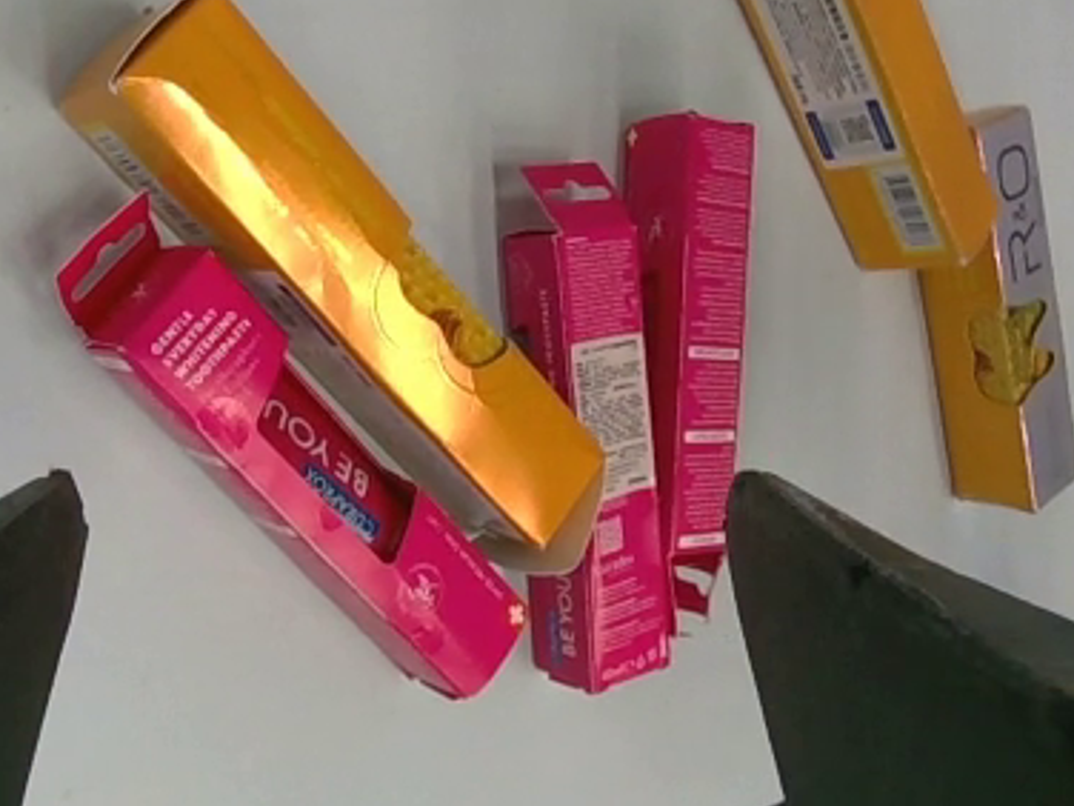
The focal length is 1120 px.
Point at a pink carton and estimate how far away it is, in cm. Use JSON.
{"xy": [164, 315], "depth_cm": 28.4}
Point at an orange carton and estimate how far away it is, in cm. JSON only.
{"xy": [189, 104], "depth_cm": 26.9}
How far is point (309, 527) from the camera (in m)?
0.31
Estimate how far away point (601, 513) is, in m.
0.38
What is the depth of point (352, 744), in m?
0.36
